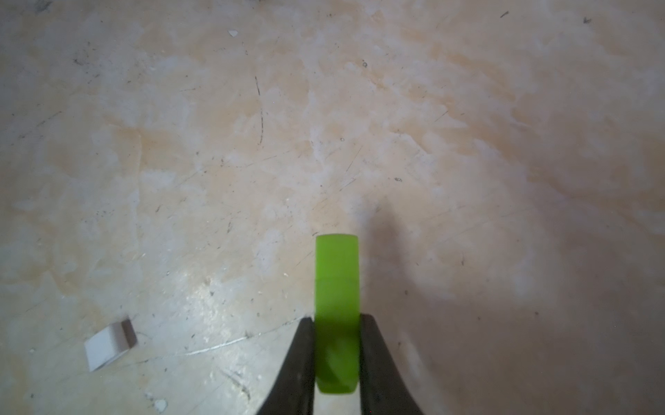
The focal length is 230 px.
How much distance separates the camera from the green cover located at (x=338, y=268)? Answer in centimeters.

9.1 cm

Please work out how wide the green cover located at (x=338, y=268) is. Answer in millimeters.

17 mm

